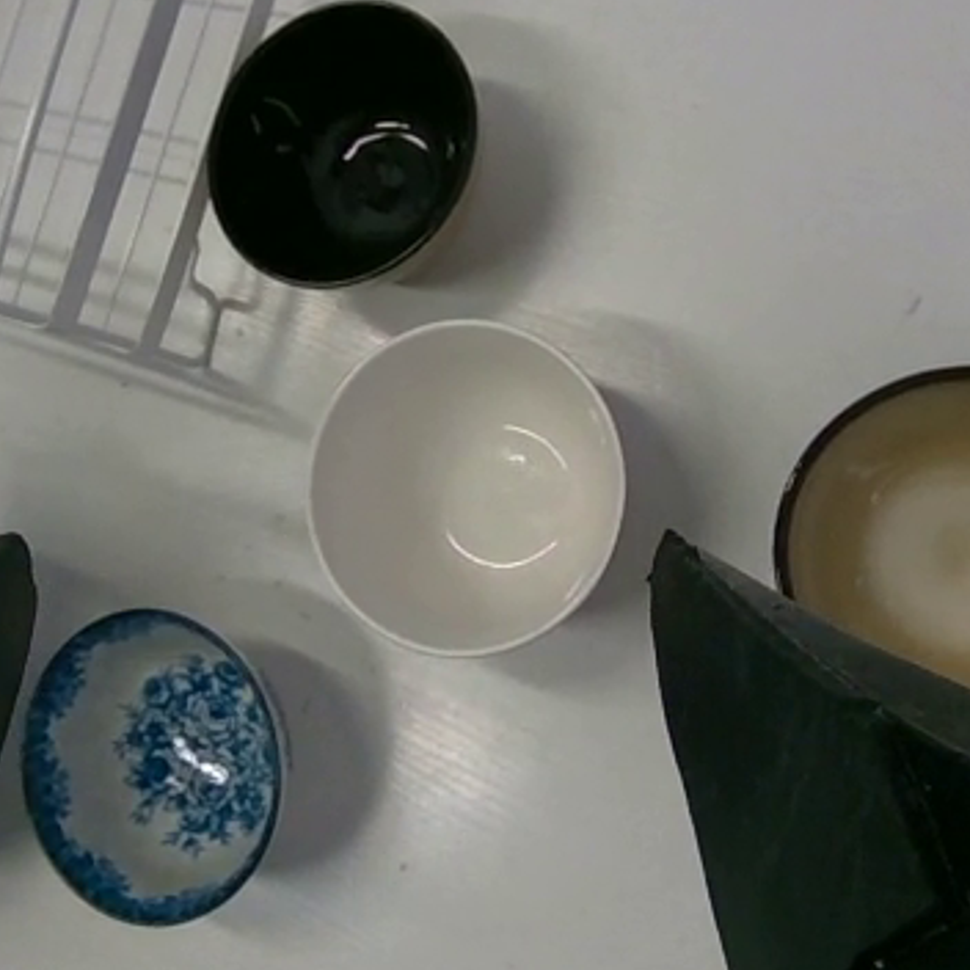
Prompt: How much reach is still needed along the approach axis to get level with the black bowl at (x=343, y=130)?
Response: 30.7 cm

